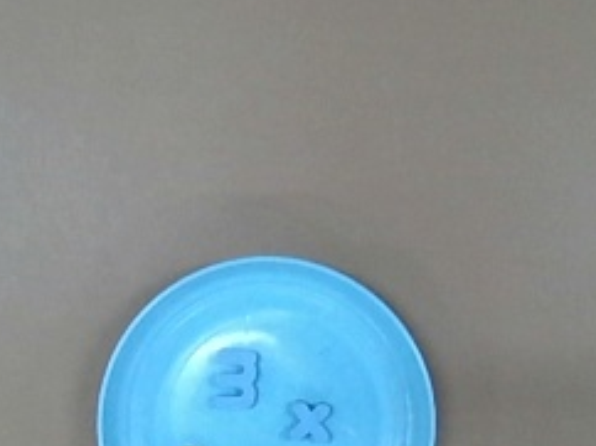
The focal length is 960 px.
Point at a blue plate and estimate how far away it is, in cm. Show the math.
Location: (267, 400)
Edge pixels: (99, 423), (434, 423)
Span in pixels = 434 - 99 = 335 px
Actual span ~ 19.9 cm
Distance from the camera = focal length * actual span / span in pixels = 960 * 19.9 / 335 = 57.0 cm
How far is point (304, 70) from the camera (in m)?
0.581
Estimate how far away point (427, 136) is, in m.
0.584
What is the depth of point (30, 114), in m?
0.580
